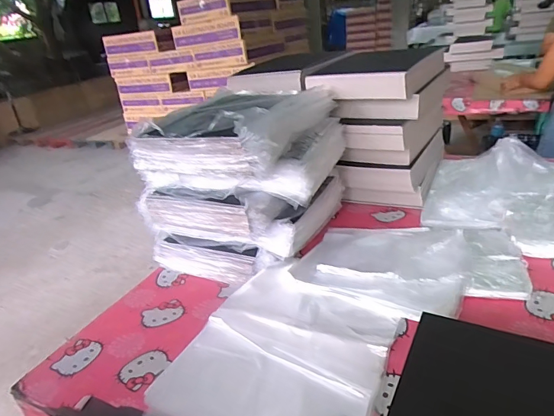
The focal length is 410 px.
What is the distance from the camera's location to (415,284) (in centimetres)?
76.1

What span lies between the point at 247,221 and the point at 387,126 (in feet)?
1.479

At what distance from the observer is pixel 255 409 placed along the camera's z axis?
58.0 cm

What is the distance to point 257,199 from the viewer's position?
79.4 centimetres

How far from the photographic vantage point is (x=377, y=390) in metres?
0.587

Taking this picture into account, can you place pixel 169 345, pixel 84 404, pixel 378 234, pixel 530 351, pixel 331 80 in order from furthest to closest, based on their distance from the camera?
1. pixel 331 80
2. pixel 378 234
3. pixel 169 345
4. pixel 84 404
5. pixel 530 351

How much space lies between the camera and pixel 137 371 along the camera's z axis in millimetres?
686

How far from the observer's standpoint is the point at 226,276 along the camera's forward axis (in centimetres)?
88.8

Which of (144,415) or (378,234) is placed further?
(378,234)

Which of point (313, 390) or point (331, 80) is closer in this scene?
point (313, 390)

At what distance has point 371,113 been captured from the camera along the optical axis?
1013 millimetres

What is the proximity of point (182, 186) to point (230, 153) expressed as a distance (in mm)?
227

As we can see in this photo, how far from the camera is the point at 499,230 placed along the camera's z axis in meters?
0.906

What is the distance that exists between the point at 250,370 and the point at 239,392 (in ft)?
0.136

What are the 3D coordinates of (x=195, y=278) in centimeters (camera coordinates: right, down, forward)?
(-19.0, 16.4, 93.9)

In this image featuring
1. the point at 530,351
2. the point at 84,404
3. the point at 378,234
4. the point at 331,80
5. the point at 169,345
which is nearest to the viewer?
the point at 530,351

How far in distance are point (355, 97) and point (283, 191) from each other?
0.377 m

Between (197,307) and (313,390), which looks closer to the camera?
(313,390)

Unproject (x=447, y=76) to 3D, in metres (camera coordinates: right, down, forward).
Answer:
(0.514, -0.396, 1.227)

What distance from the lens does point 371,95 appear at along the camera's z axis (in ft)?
3.305

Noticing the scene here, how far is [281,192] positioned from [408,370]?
408 mm

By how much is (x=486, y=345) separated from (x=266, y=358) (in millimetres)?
328

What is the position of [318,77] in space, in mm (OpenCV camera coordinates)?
(108, -342, 1068)
